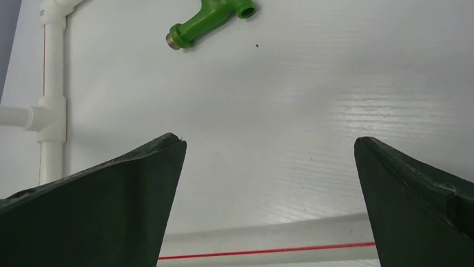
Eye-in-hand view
Which way, left or right in the camera's view, would the green tap at column 224, row 1 move if kicked on the side turned toward the white pipe at column 1, row 115? right
Which way should the white pipe at column 1, row 115 be pushed to move it toward the nearest side edge of the photo, right or left? left
